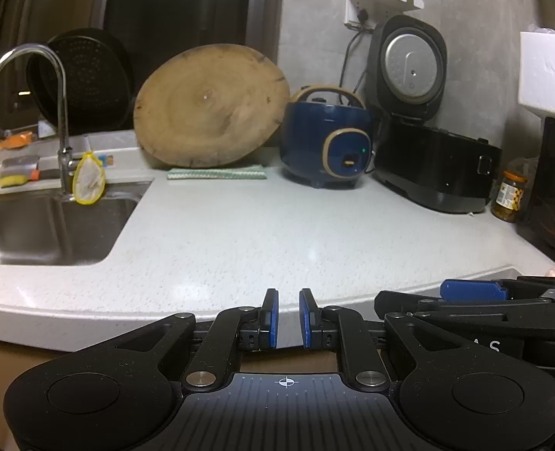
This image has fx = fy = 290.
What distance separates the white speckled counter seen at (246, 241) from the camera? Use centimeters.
It's 39.1 centimeters away.
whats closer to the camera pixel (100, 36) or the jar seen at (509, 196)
That would be pixel (100, 36).
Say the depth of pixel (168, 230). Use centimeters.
Roughly 40.2 centimeters.
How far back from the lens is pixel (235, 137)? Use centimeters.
Somewhere near 67.6 centimeters.
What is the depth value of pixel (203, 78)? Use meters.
0.644 meters.
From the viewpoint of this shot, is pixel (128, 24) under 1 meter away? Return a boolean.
true
